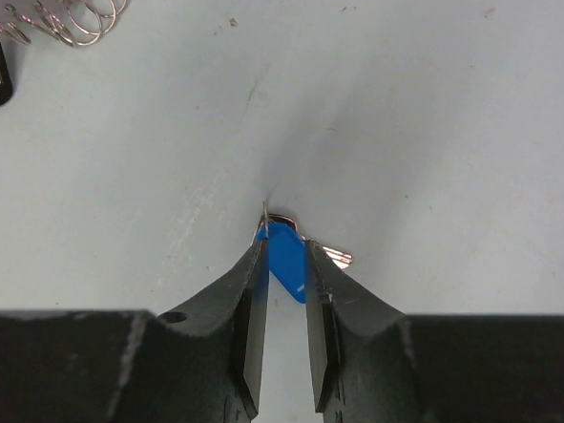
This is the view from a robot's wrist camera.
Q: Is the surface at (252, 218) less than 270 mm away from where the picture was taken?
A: Yes.
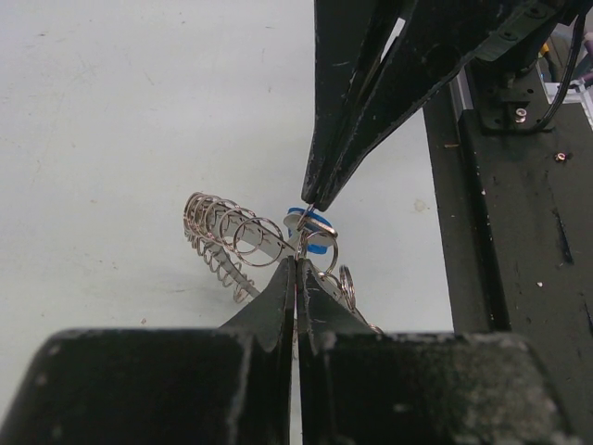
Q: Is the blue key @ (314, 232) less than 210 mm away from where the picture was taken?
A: Yes.
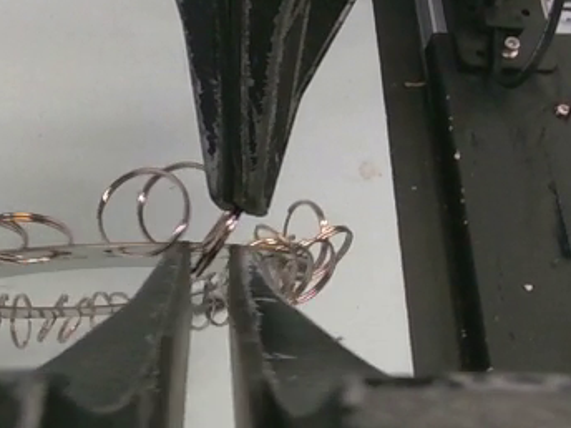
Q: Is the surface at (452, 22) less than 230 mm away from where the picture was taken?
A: No.
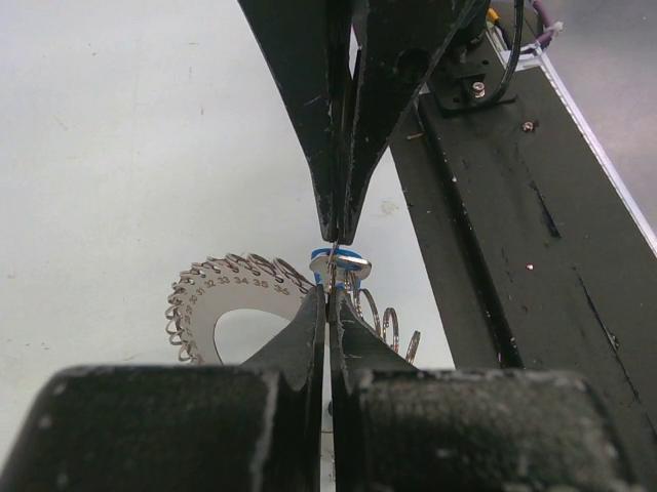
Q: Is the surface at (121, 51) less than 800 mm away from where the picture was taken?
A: Yes.
